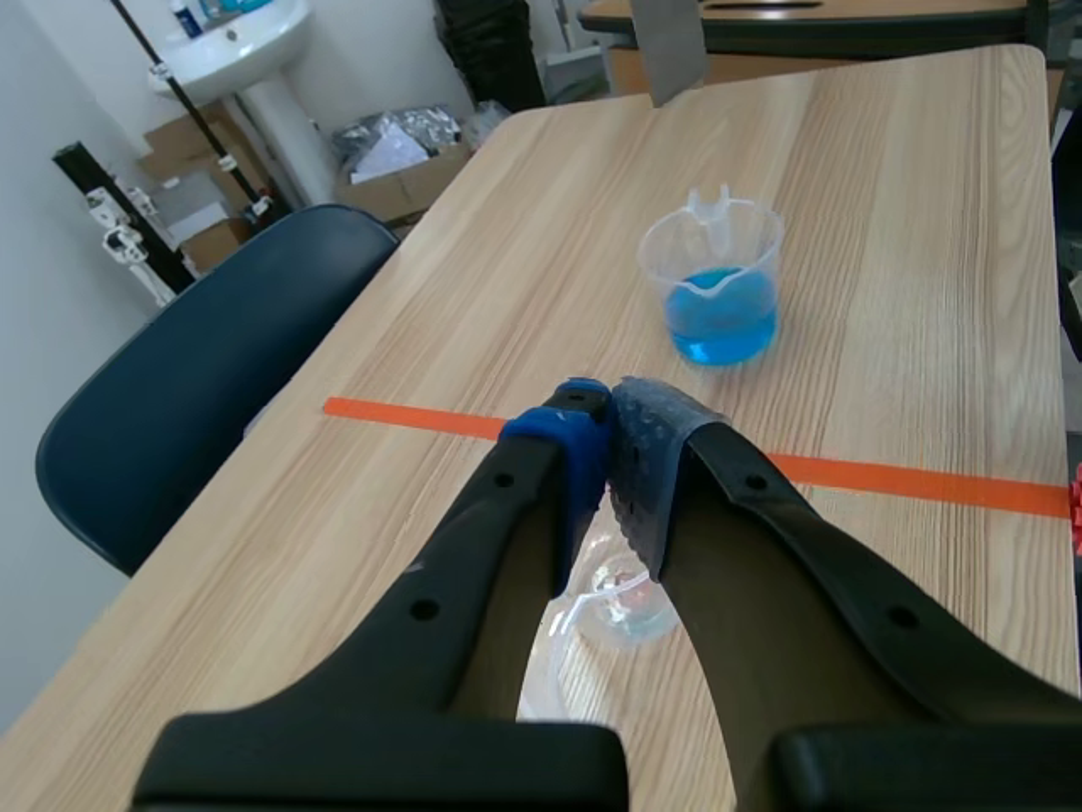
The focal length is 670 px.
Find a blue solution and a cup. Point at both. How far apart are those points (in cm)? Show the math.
Blue solution: pixel (727, 329), depth ≈ 43.6 cm
Cup: pixel (707, 257), depth ≈ 49.0 cm
Difference across the image ≈ 6.0 cm
Depth difference = 49.0 − 43.6 = 5.4 cm
Distance = √(difference across the image² + depth difference²) = √(6.0² + 5.4²) = 8.1 cm
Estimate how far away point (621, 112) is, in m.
0.812
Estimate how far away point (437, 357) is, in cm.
58.8
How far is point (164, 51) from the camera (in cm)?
216.3
